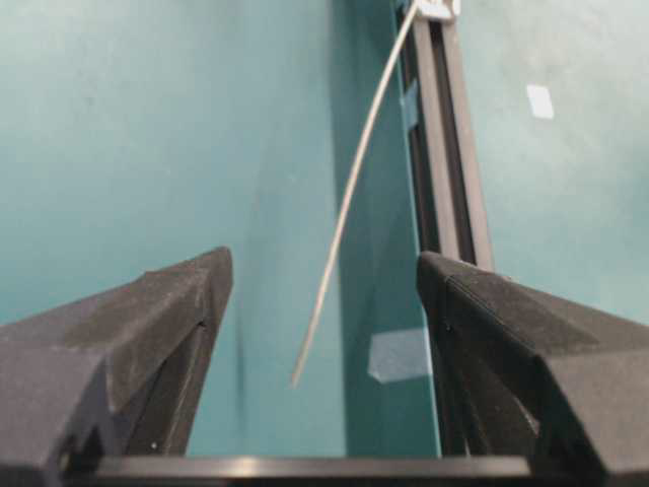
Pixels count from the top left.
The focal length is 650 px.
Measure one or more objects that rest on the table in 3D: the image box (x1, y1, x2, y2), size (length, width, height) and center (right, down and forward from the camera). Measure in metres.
clear tape piece: [401, 79, 419, 131], [0.018, 0.003, 0.030], [0.033, -0.052, 0.273] m

